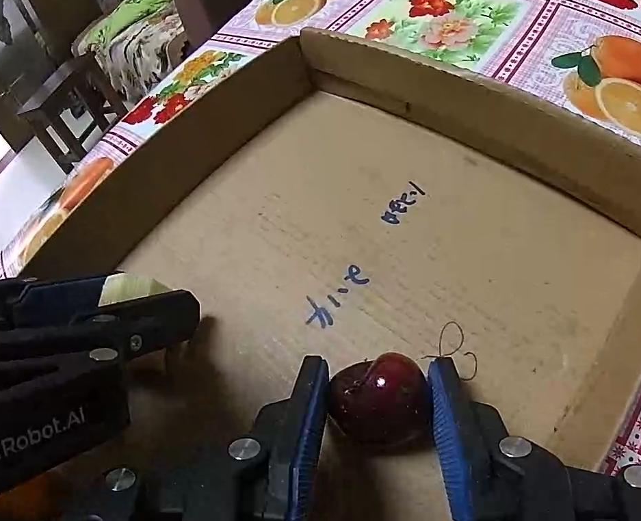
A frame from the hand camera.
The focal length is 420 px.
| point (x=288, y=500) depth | 2.6 in |
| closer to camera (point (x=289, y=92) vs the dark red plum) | the dark red plum |
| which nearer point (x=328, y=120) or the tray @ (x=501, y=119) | the tray @ (x=501, y=119) |
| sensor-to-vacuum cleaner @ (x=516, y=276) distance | no vacuum cleaner in this image |
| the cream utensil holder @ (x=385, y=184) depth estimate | can't see any cream utensil holder |
